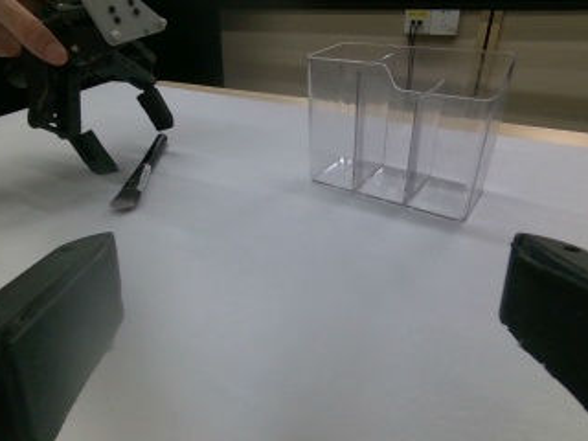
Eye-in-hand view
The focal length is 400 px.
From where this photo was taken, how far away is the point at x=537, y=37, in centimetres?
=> 125.1 cm
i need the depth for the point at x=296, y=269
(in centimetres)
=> 24.6 cm
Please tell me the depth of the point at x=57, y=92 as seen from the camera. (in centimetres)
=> 29.5 cm
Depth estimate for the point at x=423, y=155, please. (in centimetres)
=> 26.9 cm
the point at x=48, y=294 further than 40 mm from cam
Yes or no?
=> Yes
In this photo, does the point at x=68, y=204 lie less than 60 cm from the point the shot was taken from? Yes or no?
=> Yes
